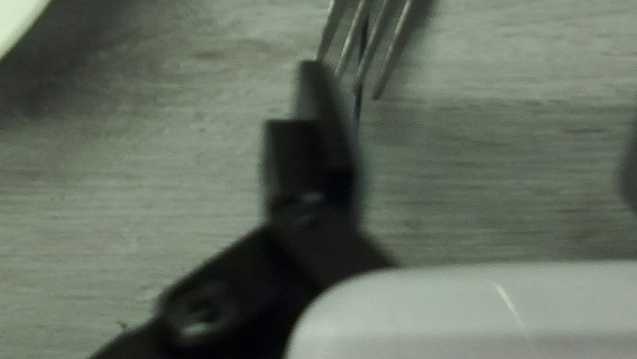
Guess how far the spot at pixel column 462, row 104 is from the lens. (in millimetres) 204 mm.
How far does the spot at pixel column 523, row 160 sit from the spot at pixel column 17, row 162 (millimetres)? 145 mm.
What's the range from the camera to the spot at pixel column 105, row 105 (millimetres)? 191 mm.
